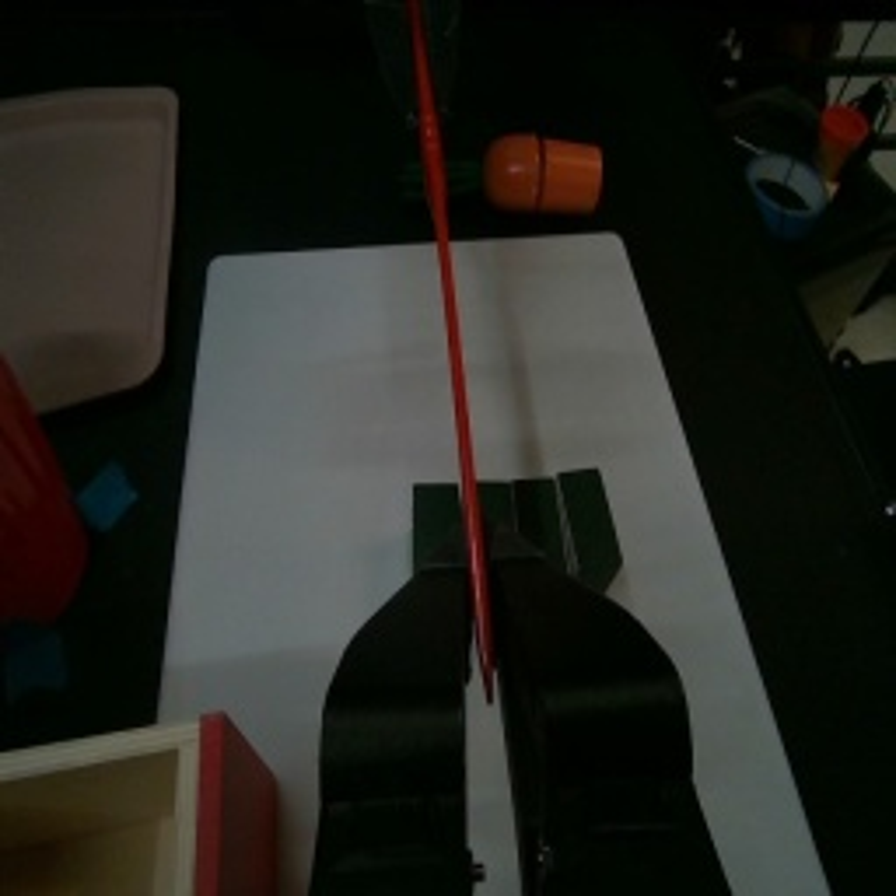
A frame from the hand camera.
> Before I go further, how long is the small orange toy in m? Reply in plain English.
0.075 m or so.
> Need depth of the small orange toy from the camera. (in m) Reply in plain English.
0.342 m.
